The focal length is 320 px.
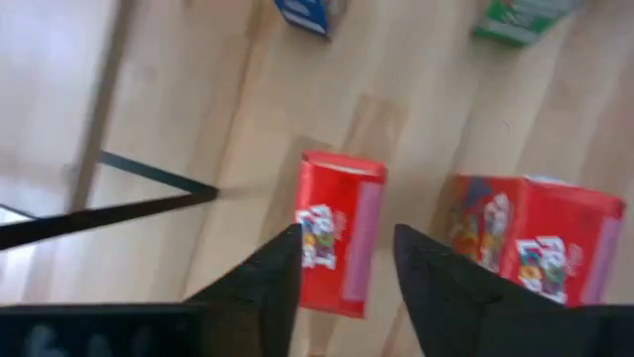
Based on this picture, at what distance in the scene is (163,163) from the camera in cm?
29.3

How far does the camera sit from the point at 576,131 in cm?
23.8

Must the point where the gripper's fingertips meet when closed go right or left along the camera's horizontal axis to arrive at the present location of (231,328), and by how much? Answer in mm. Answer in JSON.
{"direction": "left", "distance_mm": 22}

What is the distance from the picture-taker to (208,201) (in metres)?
0.276

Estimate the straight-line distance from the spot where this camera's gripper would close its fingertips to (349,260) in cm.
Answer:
3.8

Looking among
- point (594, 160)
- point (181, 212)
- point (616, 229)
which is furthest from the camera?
point (181, 212)

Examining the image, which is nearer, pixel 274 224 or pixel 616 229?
pixel 616 229

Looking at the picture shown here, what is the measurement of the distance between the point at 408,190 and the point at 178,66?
0.228 m

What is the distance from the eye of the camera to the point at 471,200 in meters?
0.207

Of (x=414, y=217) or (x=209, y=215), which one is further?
(x=209, y=215)

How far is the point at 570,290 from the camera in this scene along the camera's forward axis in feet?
0.425

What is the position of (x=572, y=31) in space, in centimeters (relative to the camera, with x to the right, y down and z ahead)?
(18.7, -11.1, 23.5)

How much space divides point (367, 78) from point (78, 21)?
0.189m

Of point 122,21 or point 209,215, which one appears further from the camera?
point 209,215

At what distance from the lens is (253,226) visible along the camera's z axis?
283 millimetres

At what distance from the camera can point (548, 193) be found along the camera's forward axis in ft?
0.440

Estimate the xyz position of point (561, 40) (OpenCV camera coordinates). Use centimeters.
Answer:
(18.0, -10.5, 23.7)

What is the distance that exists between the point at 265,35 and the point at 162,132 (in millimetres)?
127

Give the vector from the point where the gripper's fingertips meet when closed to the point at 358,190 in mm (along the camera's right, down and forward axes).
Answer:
(7, -15, 34)

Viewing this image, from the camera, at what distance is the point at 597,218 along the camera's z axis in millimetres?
129

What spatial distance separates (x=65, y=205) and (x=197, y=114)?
160 mm

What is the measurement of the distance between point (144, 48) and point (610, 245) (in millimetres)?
353

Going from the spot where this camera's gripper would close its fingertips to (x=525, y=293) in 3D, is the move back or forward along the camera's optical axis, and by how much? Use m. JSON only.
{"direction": "back", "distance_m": 0.048}

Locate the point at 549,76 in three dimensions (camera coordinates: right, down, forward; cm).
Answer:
(17.3, -7.9, 23.9)

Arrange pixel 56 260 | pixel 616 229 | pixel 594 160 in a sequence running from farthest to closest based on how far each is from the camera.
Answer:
pixel 56 260 → pixel 594 160 → pixel 616 229

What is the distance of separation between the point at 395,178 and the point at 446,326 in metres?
0.197

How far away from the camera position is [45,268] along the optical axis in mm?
321
